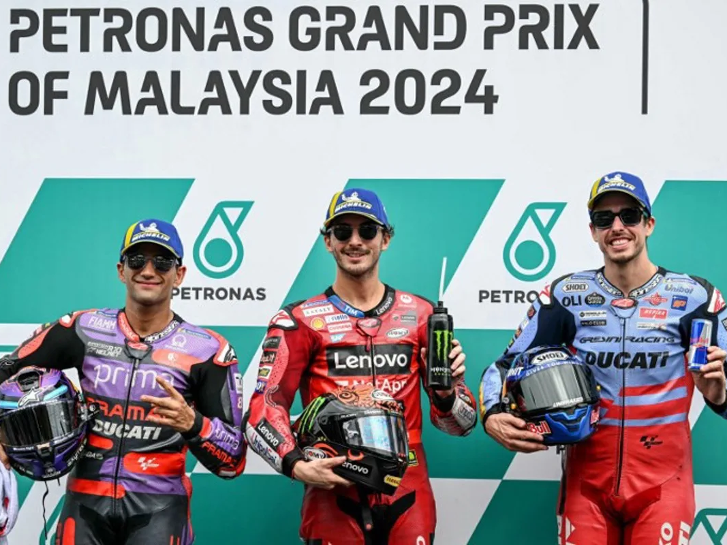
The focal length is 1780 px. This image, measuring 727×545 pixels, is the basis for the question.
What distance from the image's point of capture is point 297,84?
8383 mm

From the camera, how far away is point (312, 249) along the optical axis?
27.4ft

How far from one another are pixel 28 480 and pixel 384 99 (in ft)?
8.17

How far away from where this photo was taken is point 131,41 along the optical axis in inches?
336

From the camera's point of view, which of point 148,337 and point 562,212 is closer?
point 148,337

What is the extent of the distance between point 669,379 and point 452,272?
1.88m

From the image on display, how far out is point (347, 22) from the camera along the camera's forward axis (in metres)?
8.38

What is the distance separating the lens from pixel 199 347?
6.79 meters

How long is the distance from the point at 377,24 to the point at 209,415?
8.23 ft

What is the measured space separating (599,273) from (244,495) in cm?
230

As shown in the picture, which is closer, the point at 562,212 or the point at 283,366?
the point at 283,366

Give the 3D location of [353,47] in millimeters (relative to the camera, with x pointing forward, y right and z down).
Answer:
(8367, -48, -1058)

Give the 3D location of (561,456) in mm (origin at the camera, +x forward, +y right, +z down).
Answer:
(7448, 829, 768)

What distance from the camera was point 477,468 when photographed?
8.21 meters

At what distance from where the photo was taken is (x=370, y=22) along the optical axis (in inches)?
329

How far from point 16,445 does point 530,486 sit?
2799 mm

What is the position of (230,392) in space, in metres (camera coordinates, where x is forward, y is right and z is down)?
(6.72, -0.50, 0.45)

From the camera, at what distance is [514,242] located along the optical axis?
26.9ft

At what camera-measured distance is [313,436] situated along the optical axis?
618 centimetres

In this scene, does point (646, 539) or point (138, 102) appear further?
point (138, 102)

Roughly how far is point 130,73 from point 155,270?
2035mm
